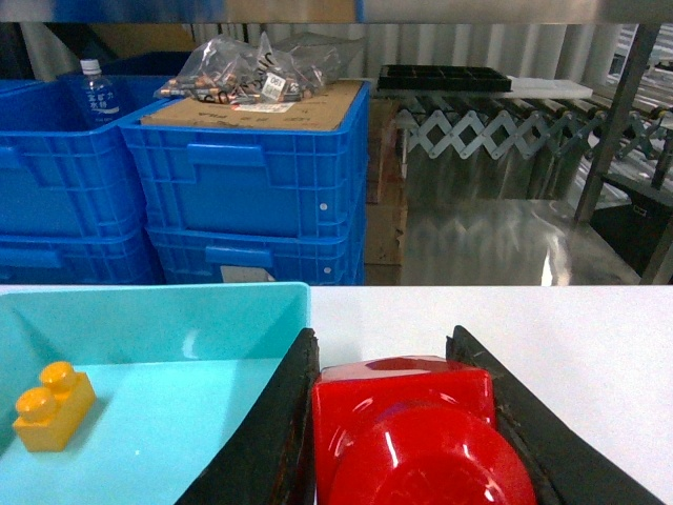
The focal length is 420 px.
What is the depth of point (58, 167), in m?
0.57
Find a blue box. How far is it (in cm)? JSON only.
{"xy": [263, 183], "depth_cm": 58.8}
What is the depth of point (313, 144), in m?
0.55
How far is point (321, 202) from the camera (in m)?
0.59
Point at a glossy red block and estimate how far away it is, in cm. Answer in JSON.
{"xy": [407, 436], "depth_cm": 6.1}
